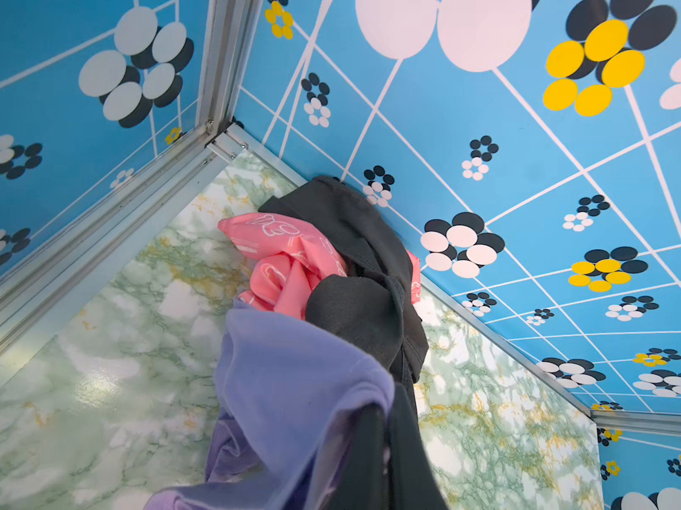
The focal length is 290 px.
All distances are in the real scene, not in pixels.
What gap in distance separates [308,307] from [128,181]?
324mm

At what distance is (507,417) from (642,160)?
54.0 cm

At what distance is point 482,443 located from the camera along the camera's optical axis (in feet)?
1.796

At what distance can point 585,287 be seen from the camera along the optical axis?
468 millimetres

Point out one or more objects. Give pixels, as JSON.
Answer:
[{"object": "lilac cloth", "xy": [295, 375]}]

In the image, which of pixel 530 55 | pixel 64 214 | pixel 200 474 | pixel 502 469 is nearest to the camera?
pixel 530 55

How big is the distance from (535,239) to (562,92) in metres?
0.236

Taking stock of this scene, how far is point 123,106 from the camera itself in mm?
342

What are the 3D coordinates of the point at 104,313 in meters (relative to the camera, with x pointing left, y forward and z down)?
(0.255, 0.362, 0.059)

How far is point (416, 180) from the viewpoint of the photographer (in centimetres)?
45.6

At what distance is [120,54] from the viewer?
29.2 centimetres

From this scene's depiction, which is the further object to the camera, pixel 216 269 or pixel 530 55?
pixel 216 269

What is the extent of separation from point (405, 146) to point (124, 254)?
0.391 m

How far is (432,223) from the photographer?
1.687 ft

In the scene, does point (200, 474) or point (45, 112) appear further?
point (200, 474)

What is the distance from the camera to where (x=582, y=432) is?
2.327 feet

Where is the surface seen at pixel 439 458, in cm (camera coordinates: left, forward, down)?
(-17.6, 49.8, 33.2)

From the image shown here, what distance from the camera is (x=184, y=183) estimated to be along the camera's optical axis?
17.99 inches
